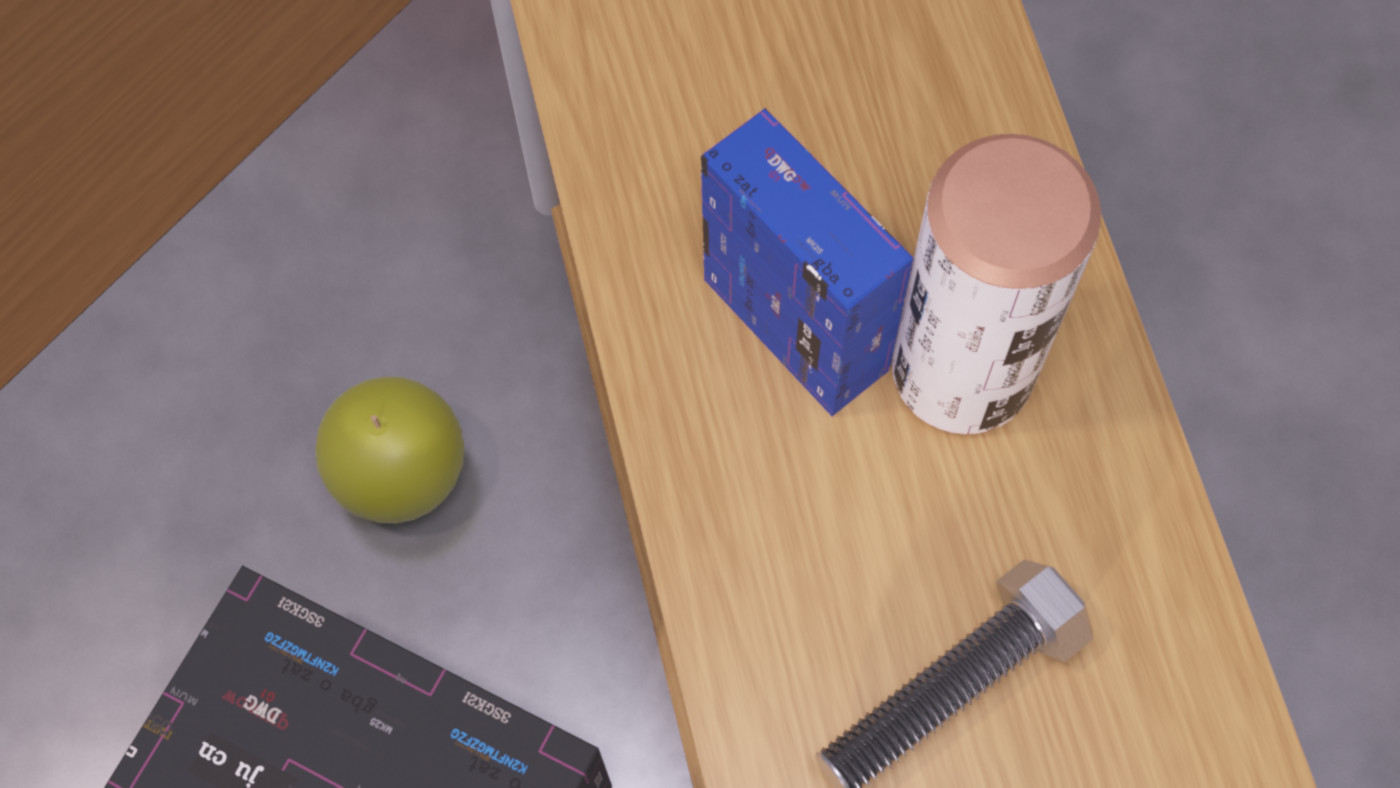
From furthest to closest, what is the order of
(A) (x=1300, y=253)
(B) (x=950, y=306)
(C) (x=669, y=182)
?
(A) (x=1300, y=253) > (C) (x=669, y=182) > (B) (x=950, y=306)

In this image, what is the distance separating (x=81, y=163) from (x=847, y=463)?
1.461 metres

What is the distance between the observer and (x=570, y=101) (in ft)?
2.332

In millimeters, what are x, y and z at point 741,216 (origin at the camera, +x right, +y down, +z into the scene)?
(14, -59, 596)

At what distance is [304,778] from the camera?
71.4 cm

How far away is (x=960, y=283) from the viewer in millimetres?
545

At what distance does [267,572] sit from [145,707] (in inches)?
3.23

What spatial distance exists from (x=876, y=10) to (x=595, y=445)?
0.261 meters

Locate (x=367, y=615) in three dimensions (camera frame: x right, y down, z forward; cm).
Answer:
(-15.6, 10.4, 83.7)

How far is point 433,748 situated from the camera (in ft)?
2.355

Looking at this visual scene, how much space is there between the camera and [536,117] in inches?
32.49

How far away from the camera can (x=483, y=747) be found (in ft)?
2.355

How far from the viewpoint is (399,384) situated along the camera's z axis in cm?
82.1

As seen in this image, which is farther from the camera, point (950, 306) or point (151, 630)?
point (151, 630)

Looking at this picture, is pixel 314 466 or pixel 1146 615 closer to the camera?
pixel 1146 615

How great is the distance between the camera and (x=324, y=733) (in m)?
0.721

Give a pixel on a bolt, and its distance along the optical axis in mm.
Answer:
(964,673), 599 mm

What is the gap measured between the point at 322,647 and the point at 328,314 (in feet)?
0.718
